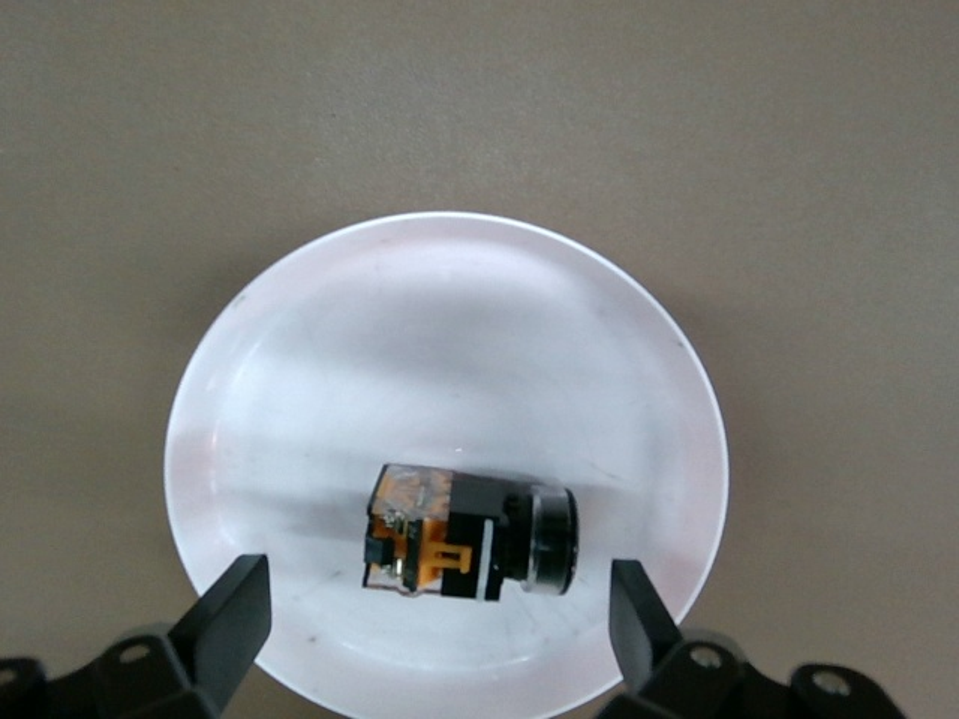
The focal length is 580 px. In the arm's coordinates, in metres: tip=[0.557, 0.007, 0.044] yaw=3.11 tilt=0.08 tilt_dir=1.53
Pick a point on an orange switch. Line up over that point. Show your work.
Orange switch: pixel (465, 541)
Going straight down, the gripper lands at: (447, 550)
Gap right in the image: about 0.006 m
Gap up in the image: about 0.003 m
Image right, in the arm's axes = (cos(yaw), sin(yaw)) = (cos(3.11), sin(3.11)) = (-1.000, 0.032)
Image up, in the arm's axes = (-sin(yaw), cos(yaw)) = (-0.032, -1.000)
Move = gap right * image right + gap up * image up = 0.006 * (-1.000, 0.032) + 0.003 * (-0.032, -1.000) = (-0.006, -0.003) m
Goal = tip + move = (0.557, 0.007) + (-0.006, -0.003) = (0.551, 0.004) m
Distance to move = sqrt((-0.006)^2 + (-0.003)^2) = 0.007 m
Lined up before the move (within 0.02 m)? 0.007 < 0.02, so yes
